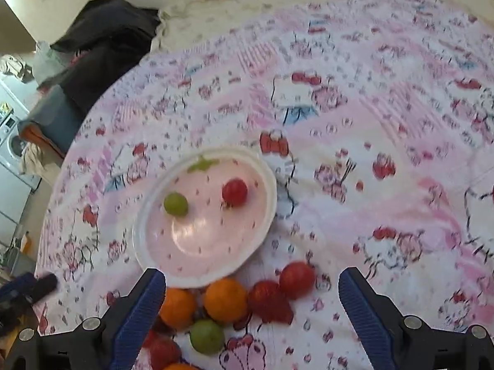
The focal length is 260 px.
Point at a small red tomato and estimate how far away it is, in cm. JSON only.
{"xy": [297, 276], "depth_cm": 21.6}
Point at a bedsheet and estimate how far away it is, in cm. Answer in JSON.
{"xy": [429, 158], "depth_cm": 22.5}
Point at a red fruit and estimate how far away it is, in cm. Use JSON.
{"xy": [267, 302], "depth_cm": 20.9}
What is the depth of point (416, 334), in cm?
6.1
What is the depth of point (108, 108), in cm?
52.4
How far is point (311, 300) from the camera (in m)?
0.21
